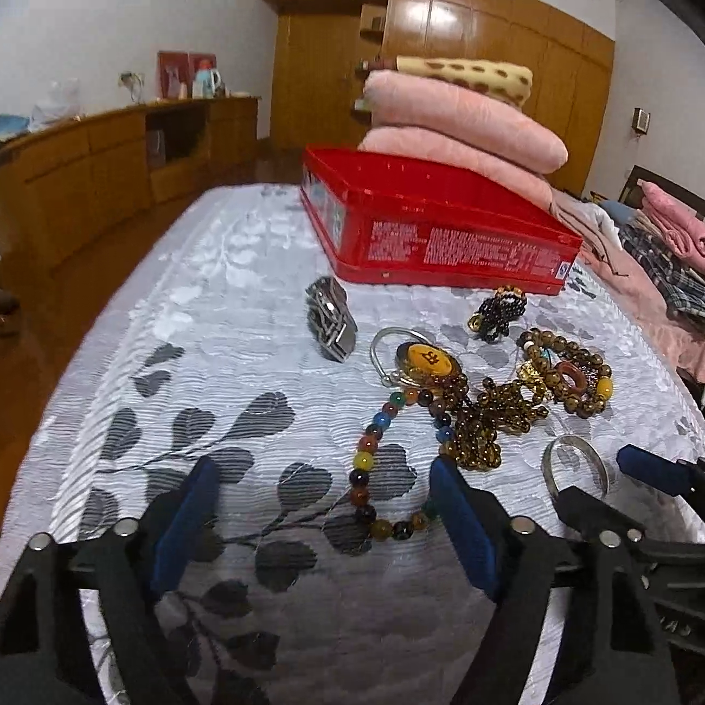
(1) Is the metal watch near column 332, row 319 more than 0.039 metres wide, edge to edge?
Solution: No
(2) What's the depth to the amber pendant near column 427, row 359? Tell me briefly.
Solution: Looks like 0.170 metres.
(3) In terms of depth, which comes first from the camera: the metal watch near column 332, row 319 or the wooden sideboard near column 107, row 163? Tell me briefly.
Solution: The metal watch.
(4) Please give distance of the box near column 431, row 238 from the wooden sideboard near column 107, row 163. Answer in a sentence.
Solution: I'd say 1.617 metres.
